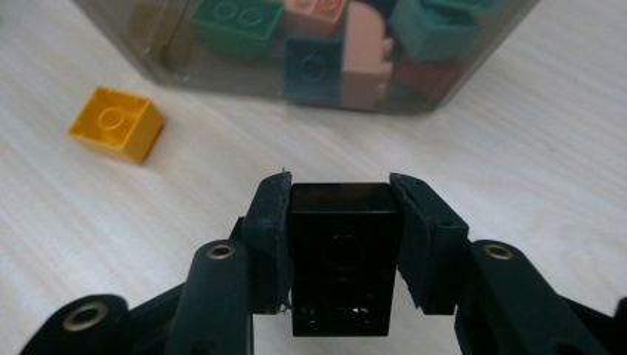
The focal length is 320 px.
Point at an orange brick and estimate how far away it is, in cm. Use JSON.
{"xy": [117, 123], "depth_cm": 17.1}
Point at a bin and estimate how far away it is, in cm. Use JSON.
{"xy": [221, 70], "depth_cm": 18.7}
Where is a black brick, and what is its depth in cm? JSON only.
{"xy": [342, 266], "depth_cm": 8.7}
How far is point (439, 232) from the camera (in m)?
0.07
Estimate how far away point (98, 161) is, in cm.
17.9
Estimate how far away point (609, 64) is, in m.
0.21
